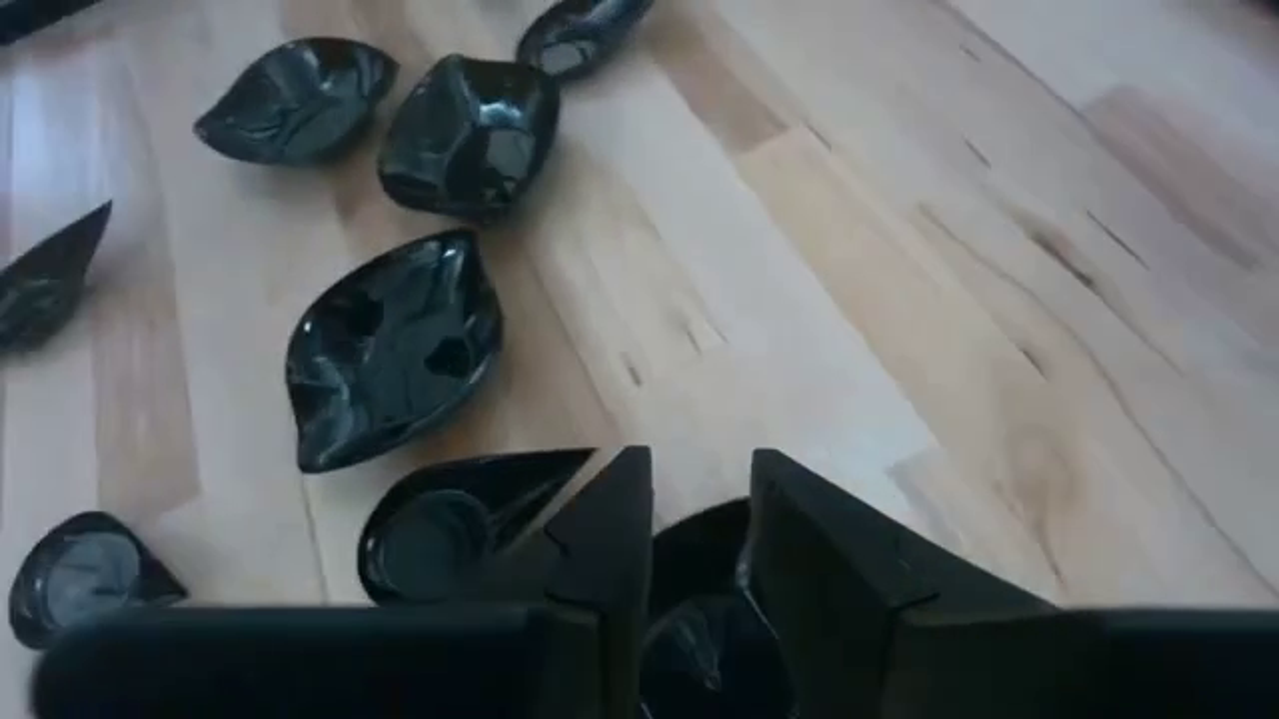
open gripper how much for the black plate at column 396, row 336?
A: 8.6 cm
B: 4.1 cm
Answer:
A
